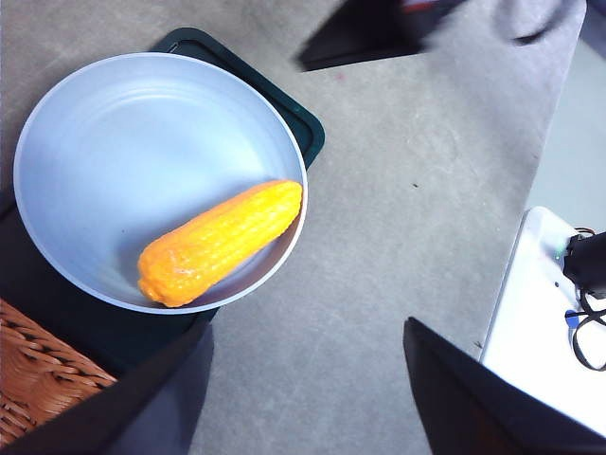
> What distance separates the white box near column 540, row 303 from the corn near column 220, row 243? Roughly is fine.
~35 centimeters
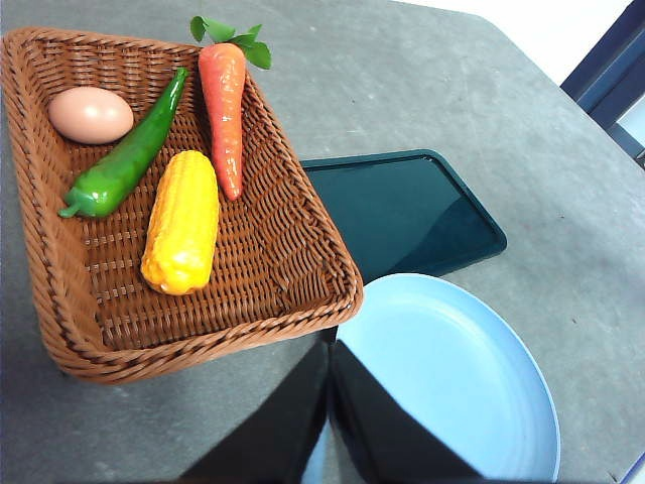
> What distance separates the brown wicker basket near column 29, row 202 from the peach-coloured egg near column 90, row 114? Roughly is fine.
~11 centimeters
